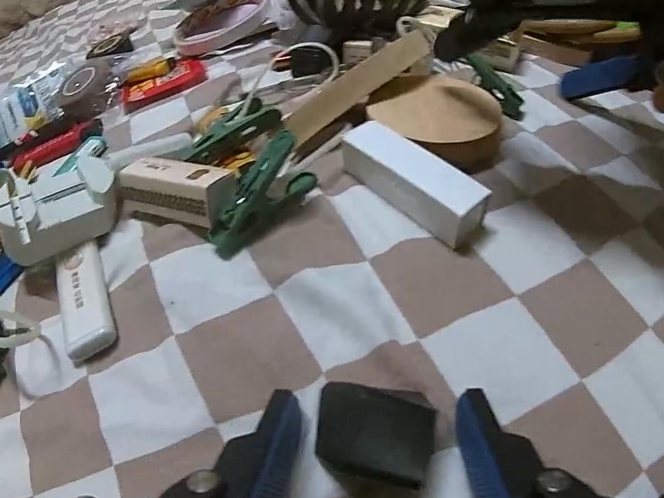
When handing tools across in bottom-to-top image order, which of the round cork block near column 437, row 121 or the white charger passes over first?
A. the white charger
B. the round cork block
A
After a horizontal flip of the picture, which one should I tell a viewer is the leftmost, the white charger or the round cork block near column 437, row 121?
A. the round cork block
B. the white charger
A
In the picture, if the white charger slid a little to the right, would the sideways gap between the white charger and the round cork block near column 437, row 121 widen?
A. no
B. yes
A
